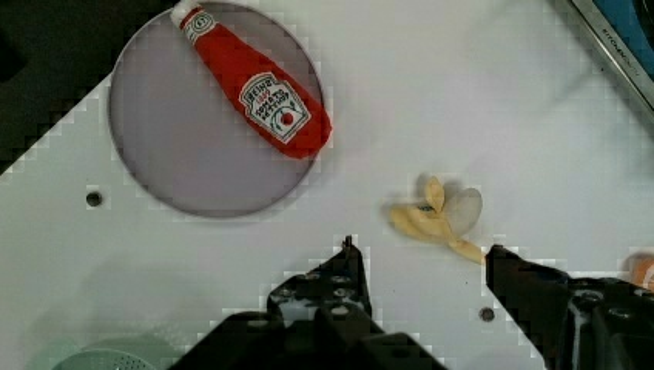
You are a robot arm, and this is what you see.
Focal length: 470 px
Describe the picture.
Black gripper fingers reach over a white surface with a yellow peeled-banana-like object, a red Heinz ketchup bottle on a round grey plate, and a greenish item at the lower left edge.
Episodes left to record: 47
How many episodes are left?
There are 47 episodes left to record.
Give the depth of pixel (526, 93) relative to the camera. Answer in cm.
57.1 centimeters.
depth from camera for pixel (381, 236)
Answer in cm.
56.0 centimeters.
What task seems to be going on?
Picking up a yellow object
What's the depth of the banana at (438, 221) in this frame? Answer in cm.
54.6 centimeters.
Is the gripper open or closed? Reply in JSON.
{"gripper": "open"}
